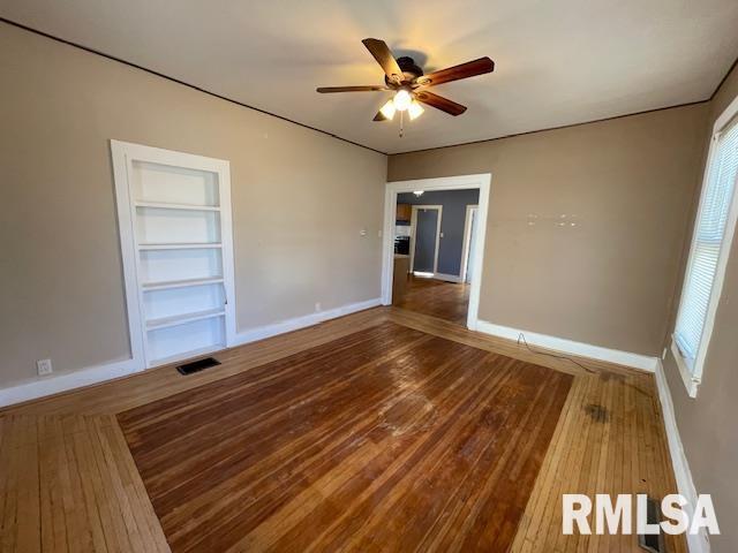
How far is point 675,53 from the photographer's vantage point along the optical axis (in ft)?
6.49

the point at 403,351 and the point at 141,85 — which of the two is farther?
the point at 403,351

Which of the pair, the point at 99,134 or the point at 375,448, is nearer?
the point at 375,448

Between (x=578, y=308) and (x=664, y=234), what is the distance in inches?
42.8

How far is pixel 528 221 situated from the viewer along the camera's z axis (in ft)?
12.3

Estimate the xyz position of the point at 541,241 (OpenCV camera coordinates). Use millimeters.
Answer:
(2189, -447, 3674)

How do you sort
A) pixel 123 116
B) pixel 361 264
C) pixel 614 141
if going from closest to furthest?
pixel 123 116 → pixel 614 141 → pixel 361 264

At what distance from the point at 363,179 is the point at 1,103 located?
3.71 m

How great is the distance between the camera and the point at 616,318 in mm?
3244

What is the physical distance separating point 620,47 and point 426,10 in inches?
54.2

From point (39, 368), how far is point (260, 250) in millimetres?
2080

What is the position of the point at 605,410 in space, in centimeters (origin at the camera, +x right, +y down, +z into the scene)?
(199, 113, 242)

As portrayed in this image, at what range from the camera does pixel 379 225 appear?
521 centimetres

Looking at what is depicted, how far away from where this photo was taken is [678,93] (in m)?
2.53

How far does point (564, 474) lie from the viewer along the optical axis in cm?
177

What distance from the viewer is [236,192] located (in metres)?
3.26

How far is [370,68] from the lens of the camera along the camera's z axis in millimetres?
2342

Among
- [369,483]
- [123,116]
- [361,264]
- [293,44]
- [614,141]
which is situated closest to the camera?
[369,483]

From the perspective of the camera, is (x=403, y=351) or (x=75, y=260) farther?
(x=403, y=351)

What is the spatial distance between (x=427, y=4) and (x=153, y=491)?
311 cm

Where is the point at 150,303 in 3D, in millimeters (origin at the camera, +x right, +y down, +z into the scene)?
(-2189, 272, 2898)

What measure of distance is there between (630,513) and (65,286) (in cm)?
410

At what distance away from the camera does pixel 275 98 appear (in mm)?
2957
